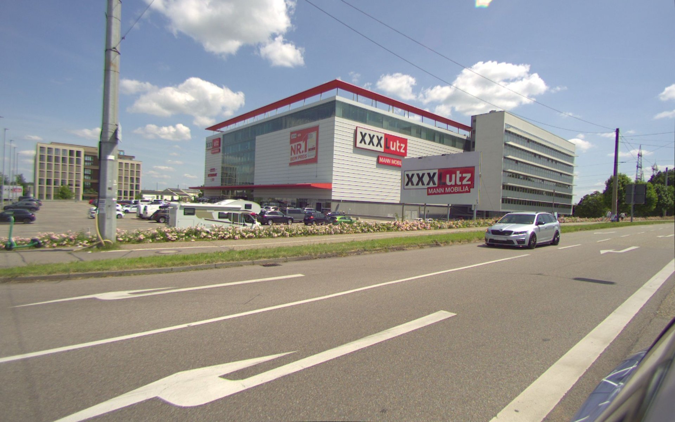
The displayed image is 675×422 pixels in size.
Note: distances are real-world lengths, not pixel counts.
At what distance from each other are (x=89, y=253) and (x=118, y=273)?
3220 mm

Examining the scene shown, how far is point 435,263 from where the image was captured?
9499mm

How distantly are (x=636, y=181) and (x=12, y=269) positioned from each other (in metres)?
80.5

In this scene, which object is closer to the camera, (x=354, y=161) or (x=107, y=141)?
(x=107, y=141)

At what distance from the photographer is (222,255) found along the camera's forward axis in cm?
935

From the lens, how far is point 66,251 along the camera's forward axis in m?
10.6

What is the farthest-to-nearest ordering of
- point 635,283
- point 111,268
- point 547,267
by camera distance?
point 547,267
point 111,268
point 635,283

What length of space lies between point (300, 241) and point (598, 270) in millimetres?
9294

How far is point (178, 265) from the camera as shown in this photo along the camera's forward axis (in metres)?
8.50

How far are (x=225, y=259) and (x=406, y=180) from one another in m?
26.7

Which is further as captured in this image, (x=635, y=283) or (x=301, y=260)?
(x=301, y=260)

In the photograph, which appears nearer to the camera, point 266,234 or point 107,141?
point 107,141

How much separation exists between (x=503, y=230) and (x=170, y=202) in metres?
22.9

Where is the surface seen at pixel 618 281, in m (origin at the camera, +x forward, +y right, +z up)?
(7.19, 5.87, -1.48)

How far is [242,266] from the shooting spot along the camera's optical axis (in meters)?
9.02

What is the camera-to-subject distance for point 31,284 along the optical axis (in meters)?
7.01

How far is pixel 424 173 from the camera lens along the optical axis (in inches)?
1260

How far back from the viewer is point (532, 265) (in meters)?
9.10

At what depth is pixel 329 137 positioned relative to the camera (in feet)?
245

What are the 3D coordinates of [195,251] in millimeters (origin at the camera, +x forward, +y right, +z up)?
(10476, -4129, -1301)

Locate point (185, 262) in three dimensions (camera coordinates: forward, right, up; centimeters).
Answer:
(862, -364, -132)

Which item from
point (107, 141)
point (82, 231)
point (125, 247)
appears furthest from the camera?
point (82, 231)

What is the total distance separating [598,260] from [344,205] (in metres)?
66.4
